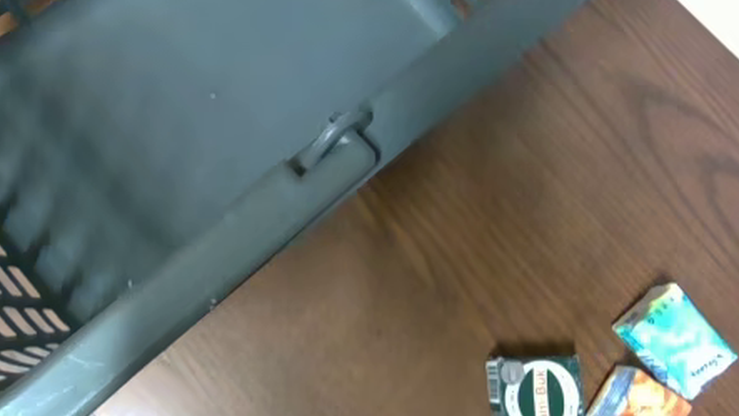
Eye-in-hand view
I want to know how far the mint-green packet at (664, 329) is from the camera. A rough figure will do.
39 cm.
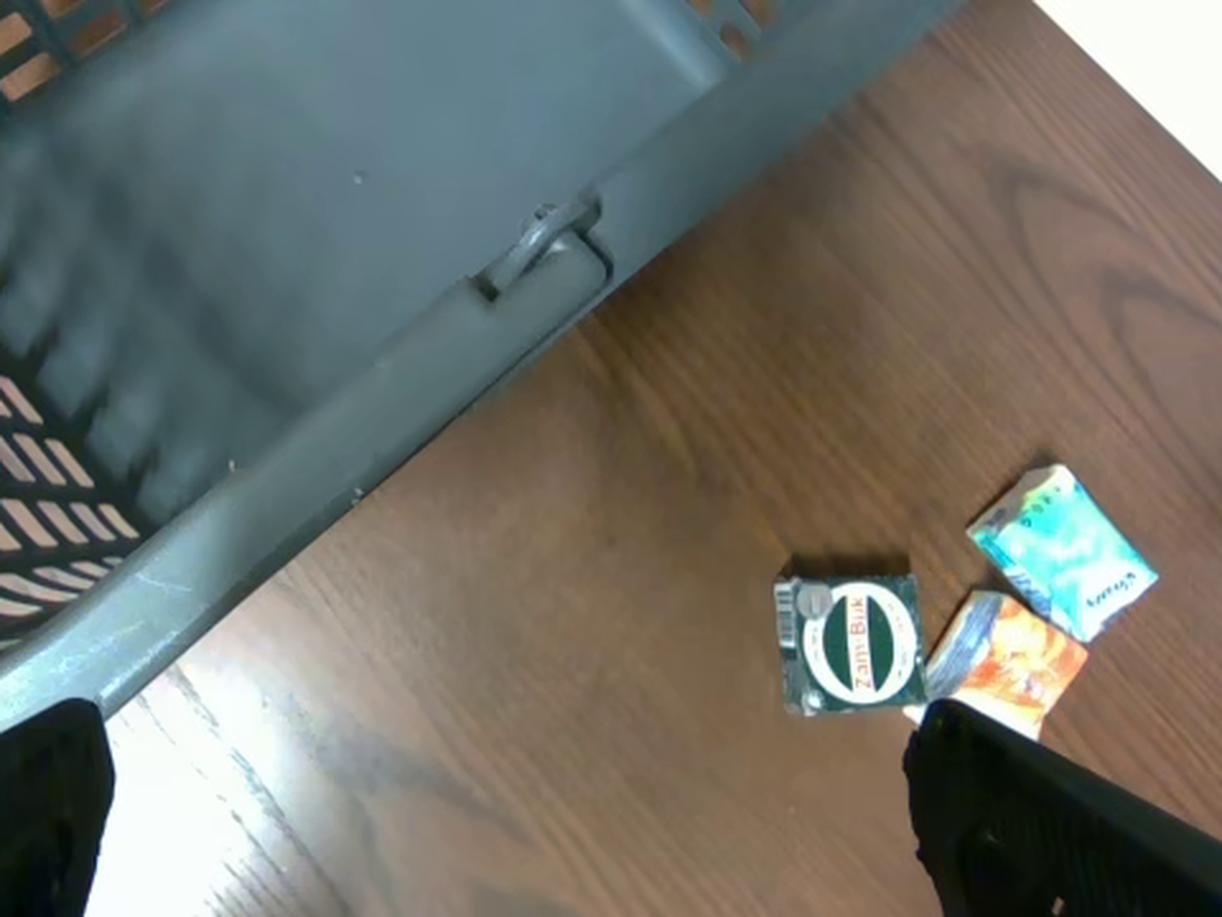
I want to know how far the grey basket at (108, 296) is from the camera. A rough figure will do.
39 cm.
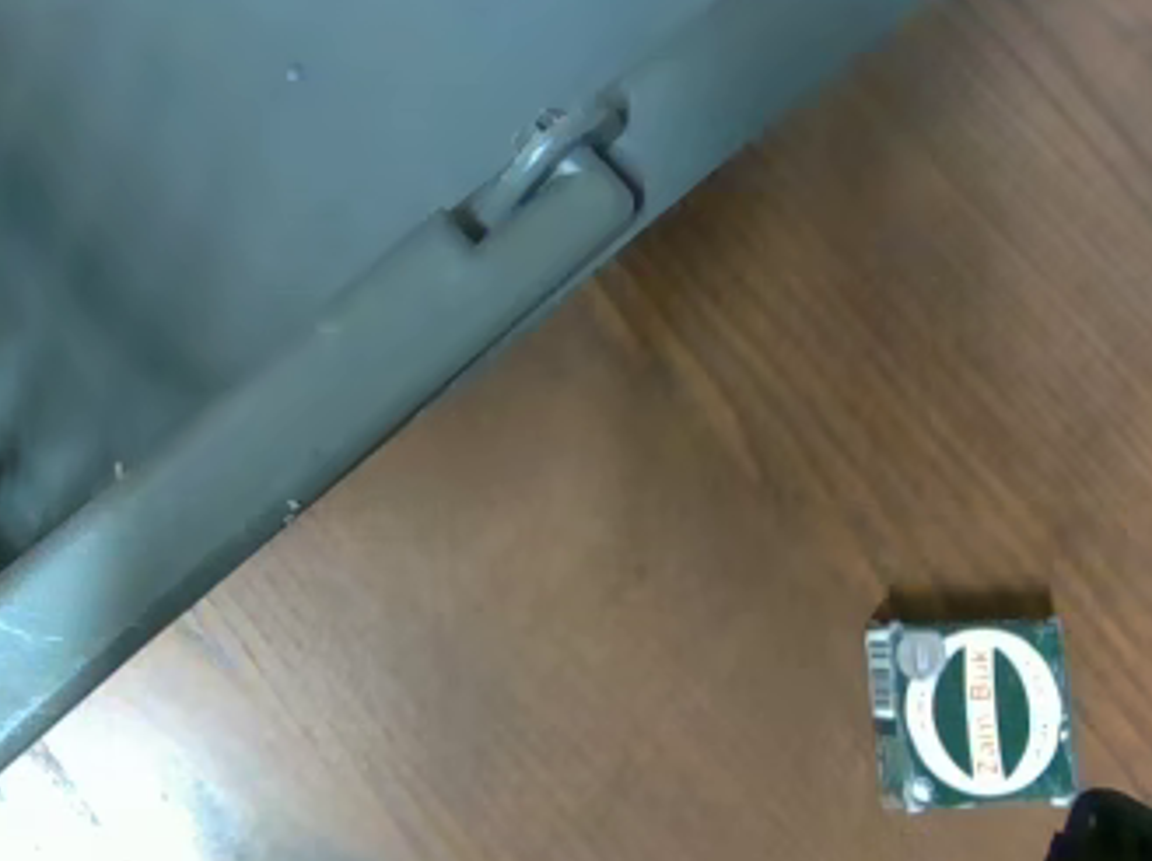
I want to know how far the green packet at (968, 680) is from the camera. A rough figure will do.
39 cm.
